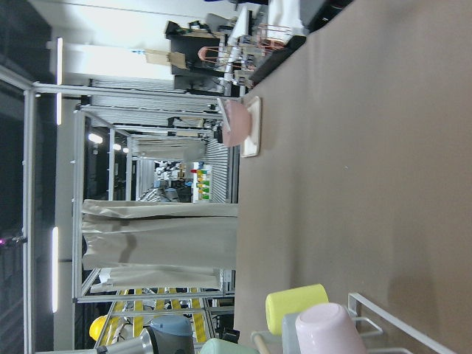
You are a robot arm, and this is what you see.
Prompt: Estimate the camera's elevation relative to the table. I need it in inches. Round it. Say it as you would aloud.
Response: Twelve inches

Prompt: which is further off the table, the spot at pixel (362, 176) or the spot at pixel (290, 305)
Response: The spot at pixel (290, 305)

